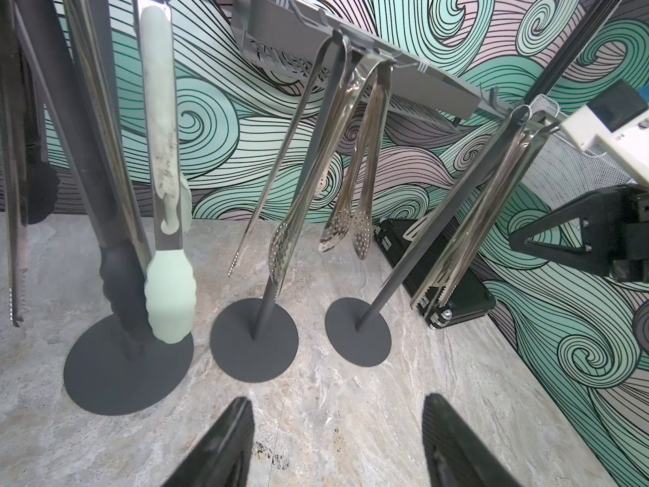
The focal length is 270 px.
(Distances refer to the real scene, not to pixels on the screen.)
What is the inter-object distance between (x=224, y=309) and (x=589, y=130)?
50.9cm

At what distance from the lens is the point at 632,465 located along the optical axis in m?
0.53

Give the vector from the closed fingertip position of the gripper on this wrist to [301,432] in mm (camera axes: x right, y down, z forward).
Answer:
(-36, 198, 289)

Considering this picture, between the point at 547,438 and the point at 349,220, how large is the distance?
2.007ft

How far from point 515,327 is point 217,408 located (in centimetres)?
76.3

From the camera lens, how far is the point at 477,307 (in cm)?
62.8

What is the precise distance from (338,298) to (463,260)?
266 mm

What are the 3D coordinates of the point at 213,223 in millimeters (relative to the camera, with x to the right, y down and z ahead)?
(-237, -40, 599)

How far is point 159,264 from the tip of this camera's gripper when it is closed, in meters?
0.17

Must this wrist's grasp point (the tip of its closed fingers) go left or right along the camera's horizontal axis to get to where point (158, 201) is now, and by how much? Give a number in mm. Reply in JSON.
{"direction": "left", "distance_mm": 113}

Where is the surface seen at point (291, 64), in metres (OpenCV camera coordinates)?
(-0.040, -0.208, 0.345)

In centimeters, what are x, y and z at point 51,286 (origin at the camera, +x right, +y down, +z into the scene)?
(-38.9, 5.7, 40.8)

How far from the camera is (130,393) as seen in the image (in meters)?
0.35

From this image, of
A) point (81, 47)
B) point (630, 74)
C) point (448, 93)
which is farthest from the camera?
point (630, 74)

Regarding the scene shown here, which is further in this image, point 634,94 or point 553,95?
point 553,95

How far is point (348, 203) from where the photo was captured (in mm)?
268

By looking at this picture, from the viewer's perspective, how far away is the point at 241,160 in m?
0.57

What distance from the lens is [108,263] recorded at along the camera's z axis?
195 mm

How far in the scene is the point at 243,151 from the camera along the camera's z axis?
22.16 inches

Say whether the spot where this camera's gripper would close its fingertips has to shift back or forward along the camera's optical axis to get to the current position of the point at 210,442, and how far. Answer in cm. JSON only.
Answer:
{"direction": "back", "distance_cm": 2.2}

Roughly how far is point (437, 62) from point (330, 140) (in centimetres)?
50.2

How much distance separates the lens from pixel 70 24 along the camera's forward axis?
135mm

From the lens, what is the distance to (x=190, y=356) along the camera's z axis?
1.327 ft

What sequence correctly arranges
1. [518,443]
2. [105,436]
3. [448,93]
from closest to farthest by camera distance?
1. [105,436]
2. [448,93]
3. [518,443]

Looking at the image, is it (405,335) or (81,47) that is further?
(405,335)

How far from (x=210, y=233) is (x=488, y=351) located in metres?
0.68

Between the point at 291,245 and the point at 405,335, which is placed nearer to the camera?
the point at 291,245
